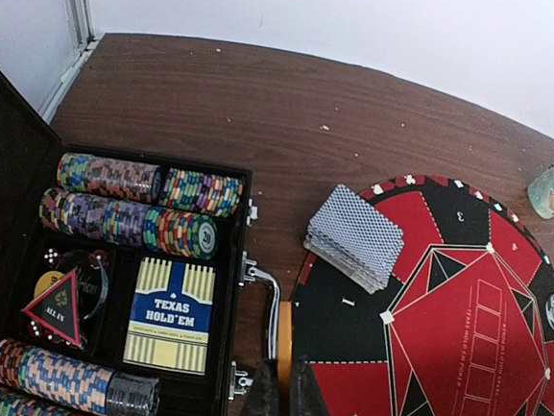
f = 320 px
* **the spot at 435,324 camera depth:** 30.7 cm
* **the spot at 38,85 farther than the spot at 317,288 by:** 6.6 cm
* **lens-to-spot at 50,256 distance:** 24.4 cm
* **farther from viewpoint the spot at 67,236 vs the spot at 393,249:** the spot at 393,249
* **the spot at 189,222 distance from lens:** 27.0 cm
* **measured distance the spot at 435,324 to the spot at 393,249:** 10.0 cm
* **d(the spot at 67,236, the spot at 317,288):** 24.3 cm
